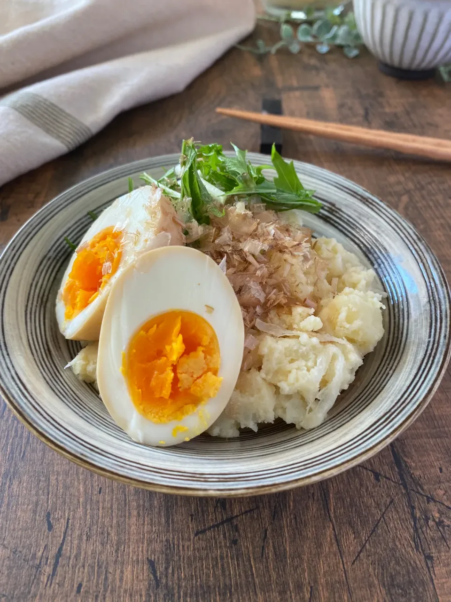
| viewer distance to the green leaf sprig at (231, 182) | 8.0 inches |
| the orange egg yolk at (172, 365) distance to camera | 6.4 inches |
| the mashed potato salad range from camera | 7.5 inches |
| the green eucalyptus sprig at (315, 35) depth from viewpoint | 14.4 inches |
